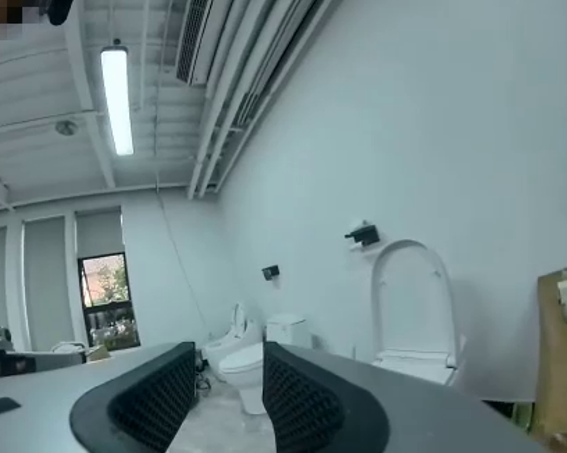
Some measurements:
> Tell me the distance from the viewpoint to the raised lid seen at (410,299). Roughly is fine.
0.89 meters.
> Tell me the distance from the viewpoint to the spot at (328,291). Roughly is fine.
1.60 meters.
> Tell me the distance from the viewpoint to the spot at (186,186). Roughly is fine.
3.07 meters.
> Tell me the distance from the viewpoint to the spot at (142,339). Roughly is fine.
2.03 meters.
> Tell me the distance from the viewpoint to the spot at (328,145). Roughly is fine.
1.47 meters.
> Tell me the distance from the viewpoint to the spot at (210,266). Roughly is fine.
2.85 meters.
